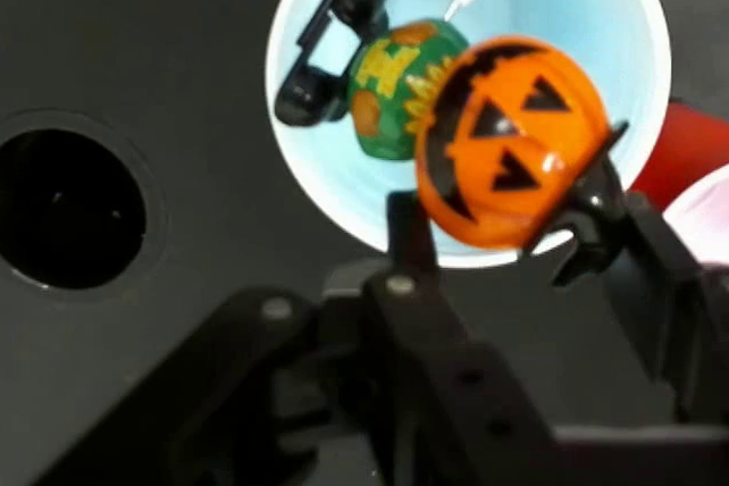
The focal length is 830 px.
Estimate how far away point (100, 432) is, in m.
0.094
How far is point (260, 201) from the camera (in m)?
0.343
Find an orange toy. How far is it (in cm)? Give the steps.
Position in the image: (516, 130)
Edges: (443, 230), (562, 52)
Size in the image = sqrt((562 - 443)**2 + (230 - 52)**2) = 214 px
Real size ~ 4.0 cm
Distance from the camera = focal length * real size / size in the image = 830 * 4.0 / 214 = 15.5 cm
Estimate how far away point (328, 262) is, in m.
0.349
